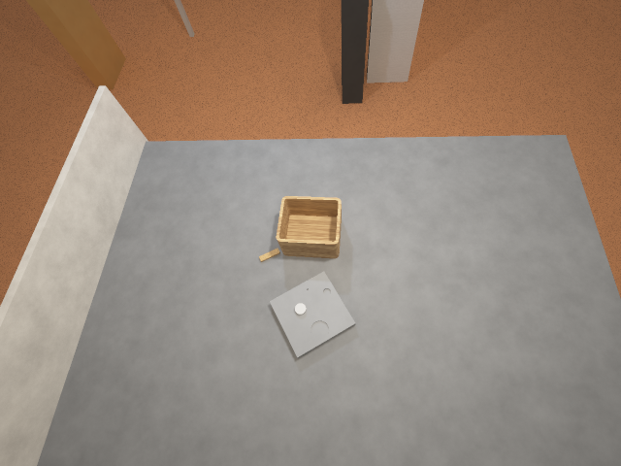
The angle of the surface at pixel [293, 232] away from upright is 89°.
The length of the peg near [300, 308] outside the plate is 1 centimeter.
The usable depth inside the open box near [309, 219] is 9 centimeters.
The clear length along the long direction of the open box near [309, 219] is 14 centimeters.
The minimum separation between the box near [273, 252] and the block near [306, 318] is 11 centimeters.
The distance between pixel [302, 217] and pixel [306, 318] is 29 centimeters.
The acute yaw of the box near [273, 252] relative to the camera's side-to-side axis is 25°.
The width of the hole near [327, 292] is 2 centimeters.
